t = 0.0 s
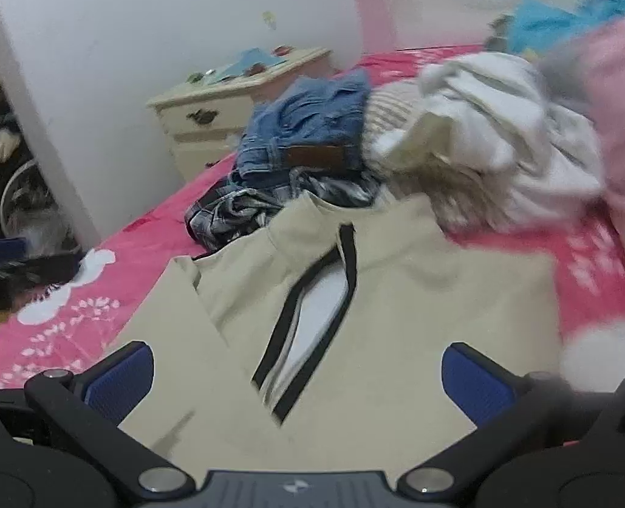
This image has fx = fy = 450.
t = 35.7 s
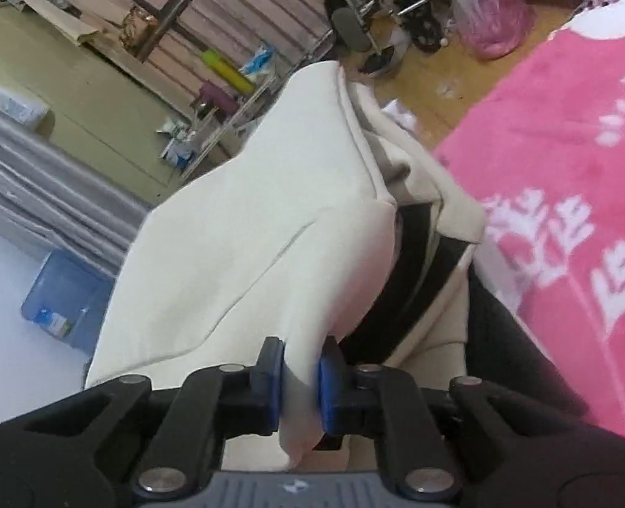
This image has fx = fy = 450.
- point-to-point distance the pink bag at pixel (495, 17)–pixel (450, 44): 37 cm
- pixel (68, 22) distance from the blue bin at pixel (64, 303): 140 cm
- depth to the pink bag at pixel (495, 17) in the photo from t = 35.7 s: 128 cm
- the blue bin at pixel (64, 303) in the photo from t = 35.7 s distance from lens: 120 cm
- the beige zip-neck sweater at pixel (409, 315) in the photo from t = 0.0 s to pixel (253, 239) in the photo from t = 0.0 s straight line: 20 cm
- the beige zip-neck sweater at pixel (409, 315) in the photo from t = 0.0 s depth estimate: 39 cm
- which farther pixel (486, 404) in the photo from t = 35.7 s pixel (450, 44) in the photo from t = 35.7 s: Pixel (450, 44) in the photo from t = 35.7 s
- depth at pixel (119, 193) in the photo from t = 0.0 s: 160 cm
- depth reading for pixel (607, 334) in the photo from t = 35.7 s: 23 cm
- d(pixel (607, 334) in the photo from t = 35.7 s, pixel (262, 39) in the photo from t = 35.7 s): 286 cm
